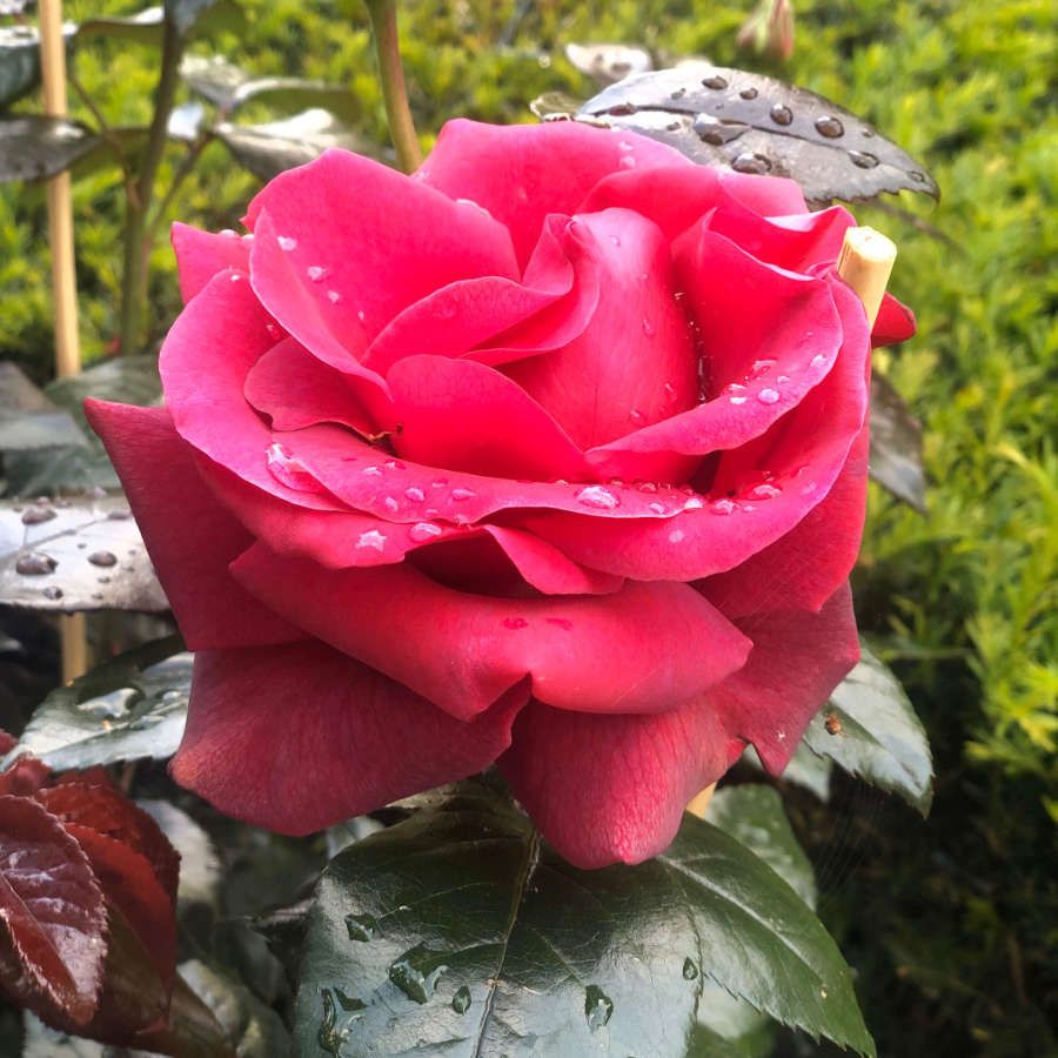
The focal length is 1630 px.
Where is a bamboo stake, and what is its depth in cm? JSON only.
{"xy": [870, 289], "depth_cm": 24.7}
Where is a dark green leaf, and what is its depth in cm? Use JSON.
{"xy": [761, 131], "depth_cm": 29.4}
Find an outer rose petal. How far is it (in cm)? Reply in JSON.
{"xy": [507, 636], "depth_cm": 20.8}
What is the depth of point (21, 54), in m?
0.414
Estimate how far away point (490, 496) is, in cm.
20.8
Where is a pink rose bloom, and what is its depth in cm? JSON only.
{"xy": [506, 480], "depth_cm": 21.8}
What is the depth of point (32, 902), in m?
0.233
